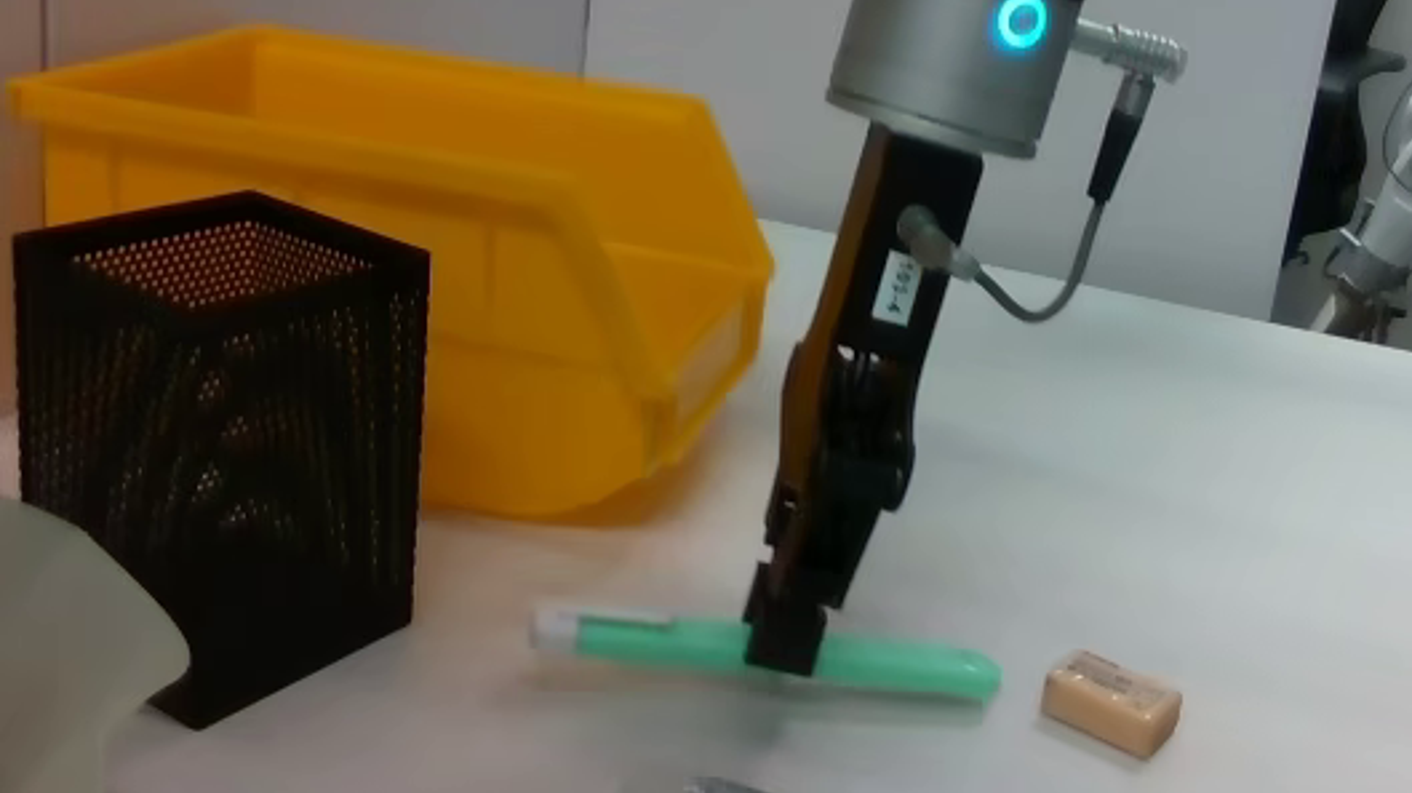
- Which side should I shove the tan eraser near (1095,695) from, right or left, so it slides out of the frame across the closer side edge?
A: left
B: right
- A: left
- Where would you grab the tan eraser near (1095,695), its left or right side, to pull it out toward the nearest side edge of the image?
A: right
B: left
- A: right
